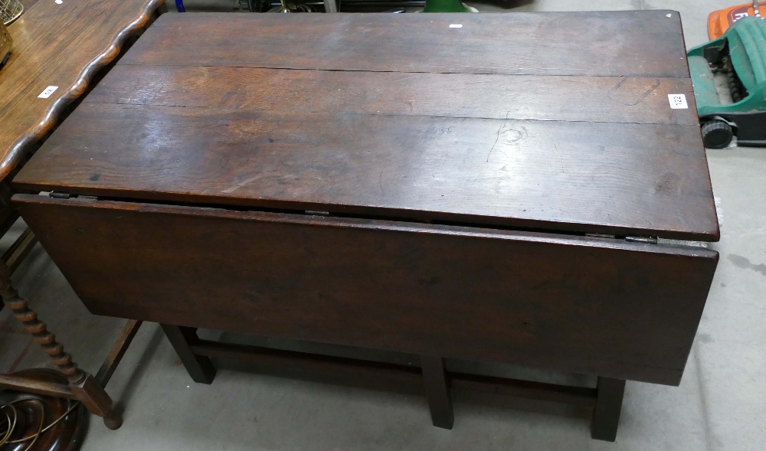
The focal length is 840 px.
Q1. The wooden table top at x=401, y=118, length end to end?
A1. 1.16 m

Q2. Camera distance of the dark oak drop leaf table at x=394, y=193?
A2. 1.40 m

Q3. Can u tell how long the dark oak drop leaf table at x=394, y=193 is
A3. 1.24 m

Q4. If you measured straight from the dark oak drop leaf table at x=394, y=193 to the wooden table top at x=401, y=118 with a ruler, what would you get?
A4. 0.20 m

